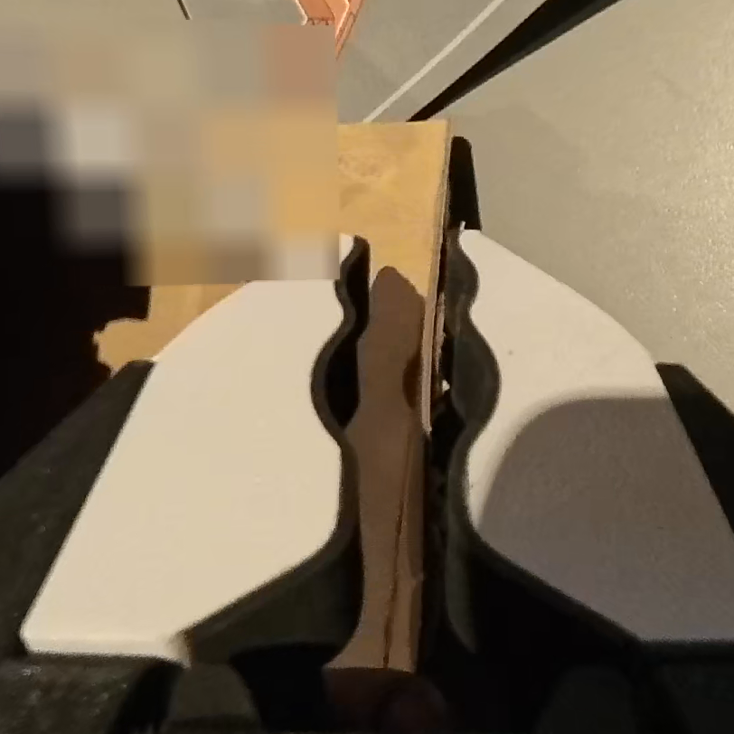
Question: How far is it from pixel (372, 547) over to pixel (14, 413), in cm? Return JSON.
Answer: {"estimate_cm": 14.1}

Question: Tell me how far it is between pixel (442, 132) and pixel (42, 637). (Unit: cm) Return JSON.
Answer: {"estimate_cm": 11.6}

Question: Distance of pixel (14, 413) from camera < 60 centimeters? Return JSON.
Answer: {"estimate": true}

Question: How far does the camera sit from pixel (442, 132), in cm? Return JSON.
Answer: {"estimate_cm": 14.6}

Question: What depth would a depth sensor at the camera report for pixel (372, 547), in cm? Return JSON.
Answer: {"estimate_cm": 14.3}

